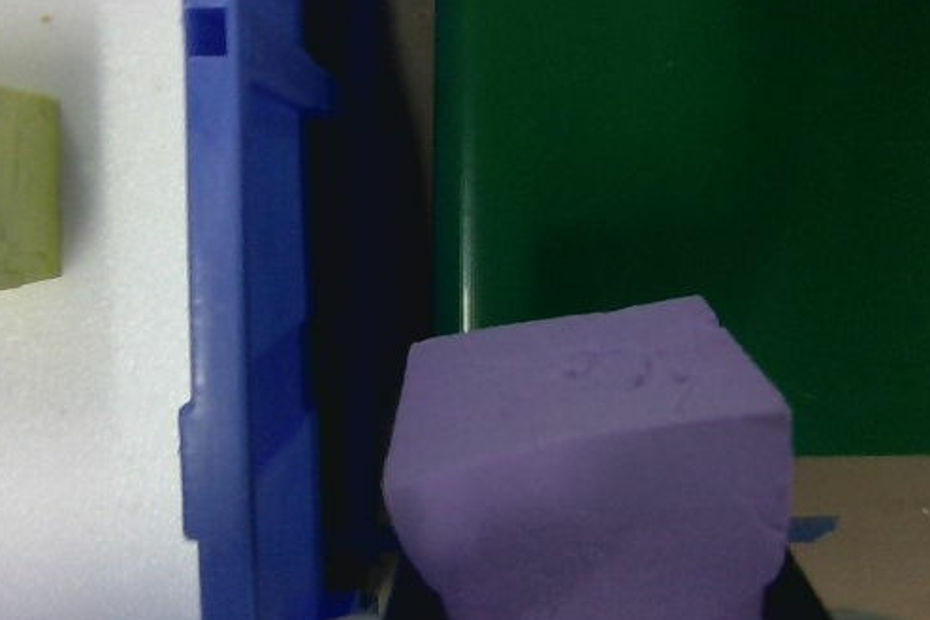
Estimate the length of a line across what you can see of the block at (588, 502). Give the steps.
True size ≈ 6.0 cm
Endpoints: (384, 502), (789, 502)
Apparent size = 789 − 384 = 405 px
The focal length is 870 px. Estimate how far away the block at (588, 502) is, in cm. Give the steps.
Distance = focal length × true size ÷ apparent size = 870 × 6.0 ÷ 405 = 12.9 cm
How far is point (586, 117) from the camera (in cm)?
25.9
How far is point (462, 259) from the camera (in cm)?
26.1
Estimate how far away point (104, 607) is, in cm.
29.8
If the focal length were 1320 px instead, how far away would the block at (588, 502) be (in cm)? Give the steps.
Distance = focal length × true size ÷ apparent size = 1320 × 6.0 ÷ 405 = 19.6 cm
